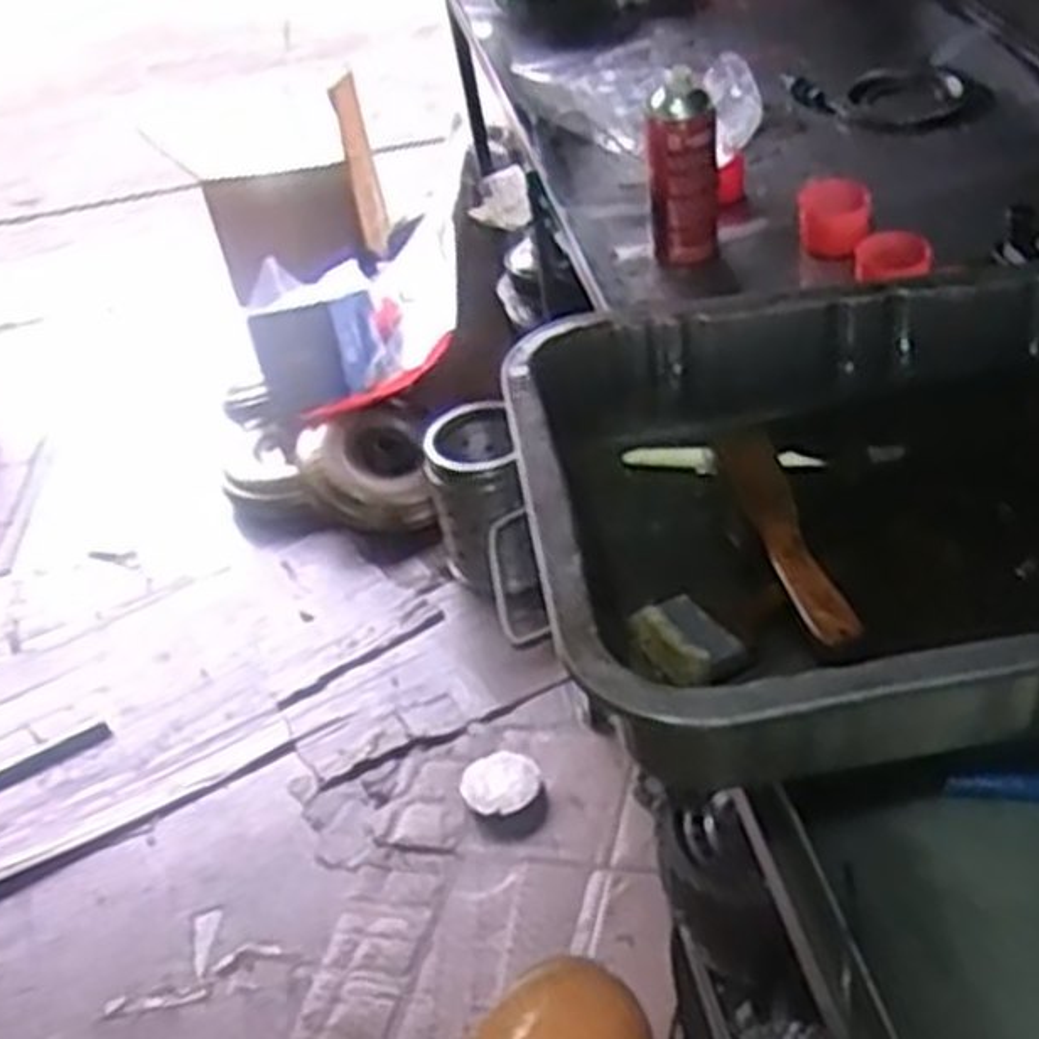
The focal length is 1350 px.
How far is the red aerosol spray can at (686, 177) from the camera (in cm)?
125.3
